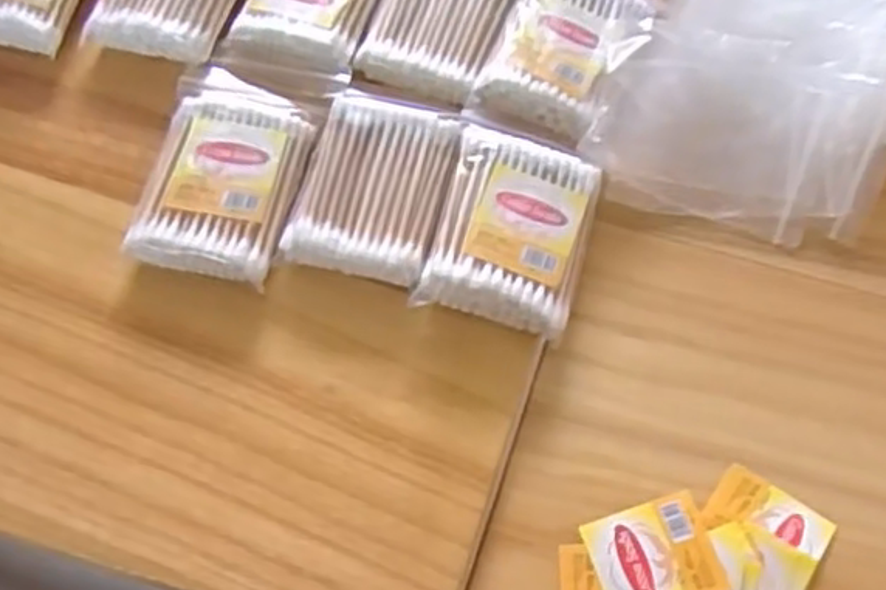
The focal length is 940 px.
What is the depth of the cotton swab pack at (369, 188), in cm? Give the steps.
Edge pixels: (401, 103), (346, 275)
Physical span ≈ 7.2 cm
Span in the image = √((401 − 346)² + (275 − 103)²) = 181 px
Distance from the camera = focal length × physical span ÷ span in the image = 940 × 7.2 ÷ 181 = 37.4 cm
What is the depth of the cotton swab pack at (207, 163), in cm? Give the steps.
Edge pixels: (261, 88), (188, 273)
Physical span ≈ 8.1 cm
Span in the image = √((261 − 188)² + (273 − 88)²) = 199 px
Distance from the camera = focal length × physical span ÷ span in the image = 940 × 8.1 ÷ 199 = 38.3 cm
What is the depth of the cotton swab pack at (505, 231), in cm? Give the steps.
Edge pixels: (537, 142), (485, 318)
Physical span ≈ 7.2 cm
Span in the image = √((537 − 485)² + (318 − 142)²) = 184 px
Distance from the camera = focal length × physical span ÷ span in the image = 940 × 7.2 ÷ 184 = 36.8 cm
